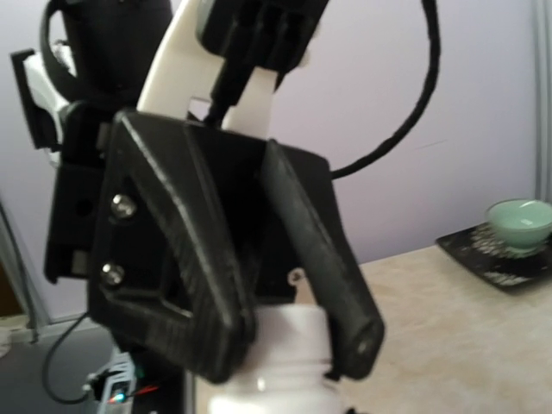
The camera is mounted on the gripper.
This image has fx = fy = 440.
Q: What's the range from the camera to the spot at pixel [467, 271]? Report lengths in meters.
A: 0.683
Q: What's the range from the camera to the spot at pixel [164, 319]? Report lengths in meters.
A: 0.096
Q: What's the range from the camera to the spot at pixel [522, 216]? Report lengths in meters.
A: 0.704
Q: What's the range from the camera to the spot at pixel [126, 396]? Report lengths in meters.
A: 0.556
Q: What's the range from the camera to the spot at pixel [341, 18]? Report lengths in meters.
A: 0.670
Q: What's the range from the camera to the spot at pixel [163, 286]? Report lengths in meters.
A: 0.132
